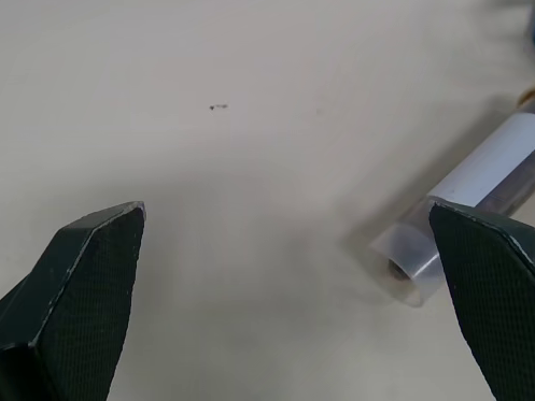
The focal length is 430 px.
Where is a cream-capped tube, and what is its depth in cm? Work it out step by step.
Location: (502, 172)
Opposite edges: (465, 159), (514, 210)
Span in pixels = √((514 − 465)² + (210 − 159)²) = 71 px
Actual span ≈ 2.6 cm
Depth = focal length × actual span ÷ span in pixels = 430 × 2.6 ÷ 71 = 15.7 cm
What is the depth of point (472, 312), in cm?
8.4
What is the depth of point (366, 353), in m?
0.136
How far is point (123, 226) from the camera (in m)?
0.088
